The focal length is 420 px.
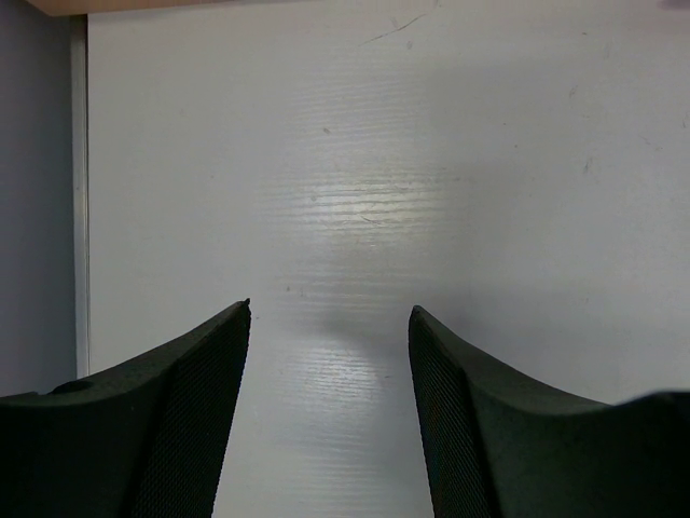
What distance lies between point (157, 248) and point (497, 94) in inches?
8.44

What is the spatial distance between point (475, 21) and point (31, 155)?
278mm

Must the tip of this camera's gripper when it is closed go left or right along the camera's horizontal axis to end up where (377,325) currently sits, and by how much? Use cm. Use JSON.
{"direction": "right", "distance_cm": 2.5}

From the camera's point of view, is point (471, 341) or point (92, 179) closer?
point (471, 341)

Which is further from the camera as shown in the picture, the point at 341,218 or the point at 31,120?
the point at 31,120

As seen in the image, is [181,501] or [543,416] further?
[181,501]

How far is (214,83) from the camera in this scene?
25.0 centimetres

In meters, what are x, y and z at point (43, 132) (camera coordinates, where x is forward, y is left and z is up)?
(0.267, 0.192, 0.083)

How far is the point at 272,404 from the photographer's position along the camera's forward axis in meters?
0.245

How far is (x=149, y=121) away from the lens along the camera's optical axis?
256mm

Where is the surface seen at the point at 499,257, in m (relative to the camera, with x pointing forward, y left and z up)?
(0.226, -0.084, 0.002)

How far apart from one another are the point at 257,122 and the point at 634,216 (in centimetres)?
21.1

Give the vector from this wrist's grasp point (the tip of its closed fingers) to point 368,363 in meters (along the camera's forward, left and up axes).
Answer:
(0.087, -0.020, -0.039)

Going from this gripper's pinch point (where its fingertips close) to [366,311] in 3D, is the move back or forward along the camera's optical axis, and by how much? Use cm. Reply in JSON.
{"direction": "forward", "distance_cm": 8.8}

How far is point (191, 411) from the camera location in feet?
0.316

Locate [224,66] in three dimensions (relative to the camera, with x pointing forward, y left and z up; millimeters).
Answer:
(249, 70, 116)

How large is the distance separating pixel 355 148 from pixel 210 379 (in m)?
0.164

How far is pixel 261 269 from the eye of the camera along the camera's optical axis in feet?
0.806

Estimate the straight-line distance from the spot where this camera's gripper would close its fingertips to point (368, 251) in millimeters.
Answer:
93

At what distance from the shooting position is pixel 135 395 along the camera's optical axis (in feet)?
0.236

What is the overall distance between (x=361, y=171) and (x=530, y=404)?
0.187 meters

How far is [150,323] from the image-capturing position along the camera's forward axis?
25.6cm

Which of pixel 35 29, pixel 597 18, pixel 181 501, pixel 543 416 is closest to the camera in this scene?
pixel 543 416

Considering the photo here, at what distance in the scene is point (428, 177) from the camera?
0.760 feet

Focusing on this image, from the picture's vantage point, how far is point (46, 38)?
266mm

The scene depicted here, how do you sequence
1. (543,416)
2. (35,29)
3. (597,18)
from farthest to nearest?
(35,29), (597,18), (543,416)

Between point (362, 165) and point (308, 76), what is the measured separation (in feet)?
0.200
